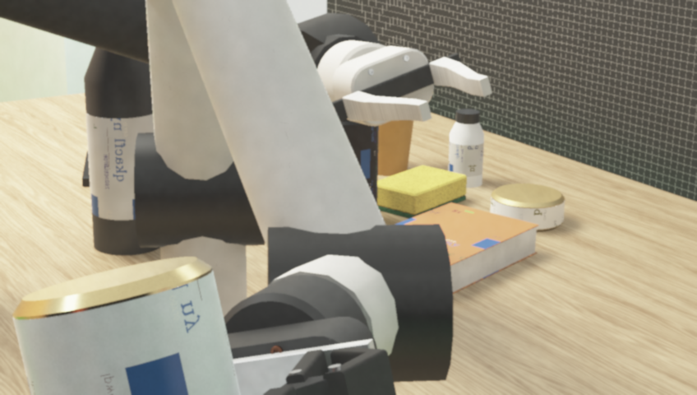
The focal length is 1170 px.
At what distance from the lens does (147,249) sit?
1.260 meters

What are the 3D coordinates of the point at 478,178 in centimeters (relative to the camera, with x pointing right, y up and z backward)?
(16.7, 2.5, -150.3)

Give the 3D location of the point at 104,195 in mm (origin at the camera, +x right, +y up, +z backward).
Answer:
(-257, 2, -1235)

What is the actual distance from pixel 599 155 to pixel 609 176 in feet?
0.426

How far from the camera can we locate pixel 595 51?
5.432 feet

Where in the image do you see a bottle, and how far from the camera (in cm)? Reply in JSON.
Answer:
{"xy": [467, 146], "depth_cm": 148.3}

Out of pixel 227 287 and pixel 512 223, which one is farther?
pixel 512 223

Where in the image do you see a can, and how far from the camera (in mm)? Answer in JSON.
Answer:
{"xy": [529, 204], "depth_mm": 1326}

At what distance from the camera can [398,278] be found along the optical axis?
1.873 ft

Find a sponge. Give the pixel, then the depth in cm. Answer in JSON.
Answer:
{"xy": [420, 191], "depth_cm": 137.6}

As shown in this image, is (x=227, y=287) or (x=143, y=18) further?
(x=143, y=18)

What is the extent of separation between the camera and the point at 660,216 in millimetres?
1399

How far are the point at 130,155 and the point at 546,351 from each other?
1.570ft

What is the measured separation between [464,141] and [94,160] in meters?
0.484

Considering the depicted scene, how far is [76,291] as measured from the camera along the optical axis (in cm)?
36.6

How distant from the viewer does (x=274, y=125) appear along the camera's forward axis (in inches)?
24.46

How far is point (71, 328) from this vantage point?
0.356 metres

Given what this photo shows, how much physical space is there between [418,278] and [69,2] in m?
0.584

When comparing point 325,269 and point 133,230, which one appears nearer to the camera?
point 325,269

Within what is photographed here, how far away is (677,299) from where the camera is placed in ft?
3.777
